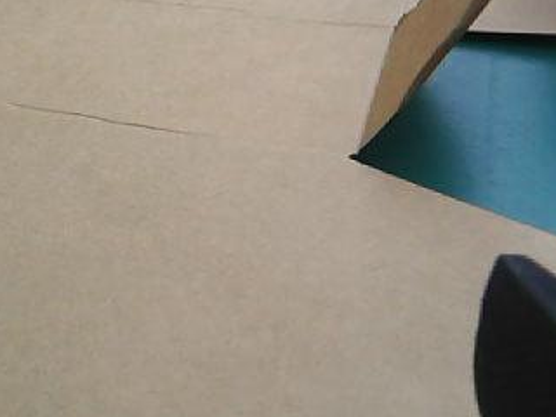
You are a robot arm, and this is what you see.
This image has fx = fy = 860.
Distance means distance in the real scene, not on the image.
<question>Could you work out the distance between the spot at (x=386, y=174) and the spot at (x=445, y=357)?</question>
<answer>About 3.1 inches</answer>
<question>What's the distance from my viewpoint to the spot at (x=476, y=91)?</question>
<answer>About 15.0 inches</answer>
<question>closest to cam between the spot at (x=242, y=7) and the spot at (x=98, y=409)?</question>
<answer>The spot at (x=98, y=409)</answer>
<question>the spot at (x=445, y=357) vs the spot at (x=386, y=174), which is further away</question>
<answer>The spot at (x=386, y=174)</answer>
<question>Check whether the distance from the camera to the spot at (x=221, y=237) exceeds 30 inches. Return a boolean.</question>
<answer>False</answer>
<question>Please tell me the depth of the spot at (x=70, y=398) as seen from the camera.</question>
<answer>About 11.7 inches</answer>
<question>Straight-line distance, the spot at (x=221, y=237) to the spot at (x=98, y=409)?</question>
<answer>About 3.1 inches</answer>
